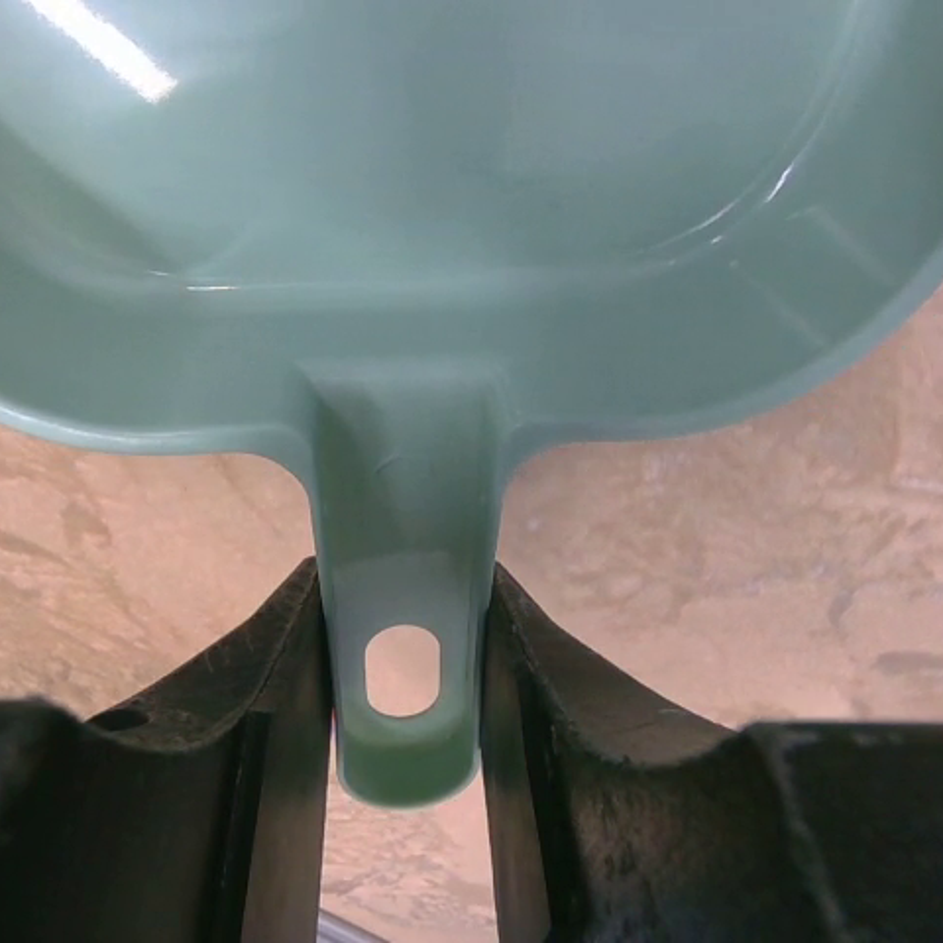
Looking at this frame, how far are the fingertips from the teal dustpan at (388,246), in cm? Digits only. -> 6.2
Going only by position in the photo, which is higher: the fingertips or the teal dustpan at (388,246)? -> the teal dustpan at (388,246)
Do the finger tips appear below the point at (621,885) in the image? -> no
